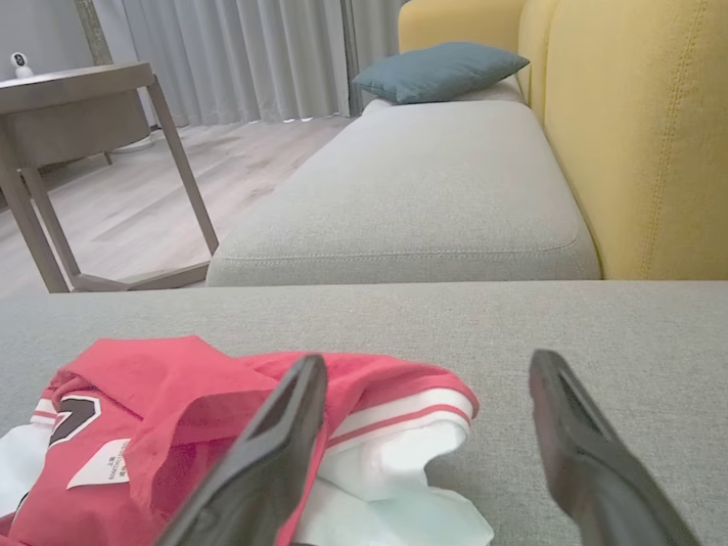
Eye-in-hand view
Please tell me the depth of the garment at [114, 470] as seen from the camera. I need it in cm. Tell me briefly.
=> From the lens, the garment at [114, 470] is about 24.3 cm away.
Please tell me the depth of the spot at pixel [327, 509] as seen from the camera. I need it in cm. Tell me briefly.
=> From the lens, the spot at pixel [327, 509] is about 25.3 cm away.
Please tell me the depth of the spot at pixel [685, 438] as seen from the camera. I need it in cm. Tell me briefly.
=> From the lens, the spot at pixel [685, 438] is about 26.3 cm away.
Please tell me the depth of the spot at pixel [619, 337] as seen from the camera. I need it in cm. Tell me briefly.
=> From the lens, the spot at pixel [619, 337] is about 35.9 cm away.
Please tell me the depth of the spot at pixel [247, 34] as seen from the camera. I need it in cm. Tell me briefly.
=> From the lens, the spot at pixel [247, 34] is about 384.4 cm away.
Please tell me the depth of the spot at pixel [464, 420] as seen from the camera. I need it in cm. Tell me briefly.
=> From the lens, the spot at pixel [464, 420] is about 22.5 cm away.
